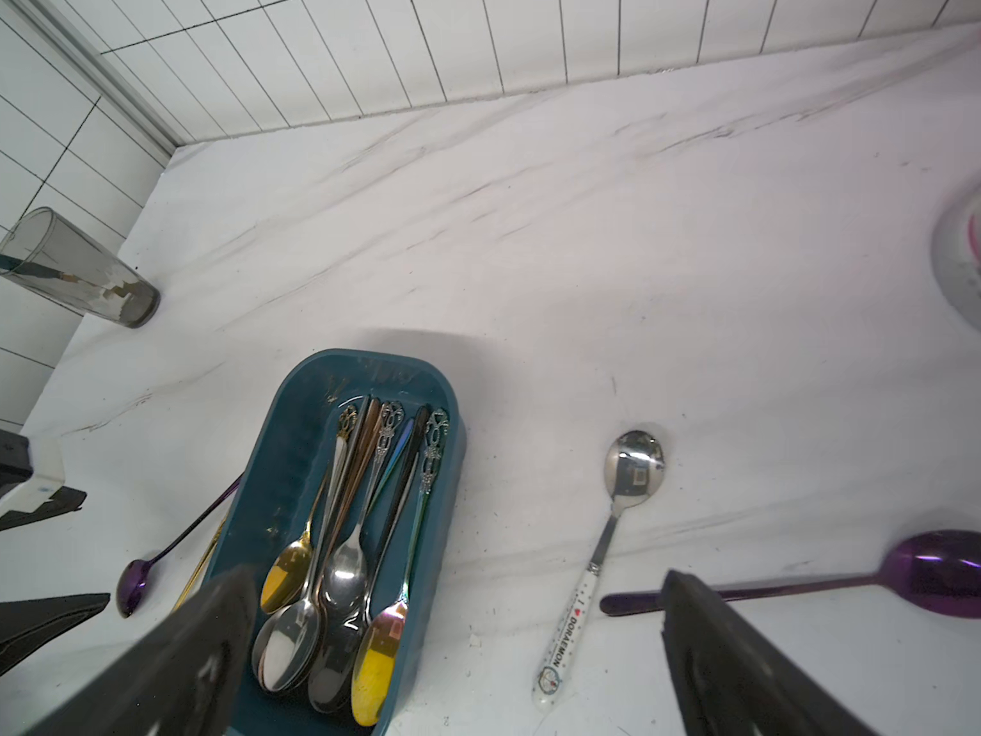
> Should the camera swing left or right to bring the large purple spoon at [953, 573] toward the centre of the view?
Right.
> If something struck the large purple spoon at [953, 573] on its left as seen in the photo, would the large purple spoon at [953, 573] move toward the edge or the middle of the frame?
The edge.
